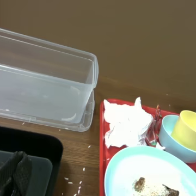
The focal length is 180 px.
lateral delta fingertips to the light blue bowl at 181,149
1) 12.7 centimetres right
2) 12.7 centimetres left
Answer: 1)
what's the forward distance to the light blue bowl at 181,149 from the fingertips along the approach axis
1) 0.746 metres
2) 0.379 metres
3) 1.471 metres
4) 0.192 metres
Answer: 4)
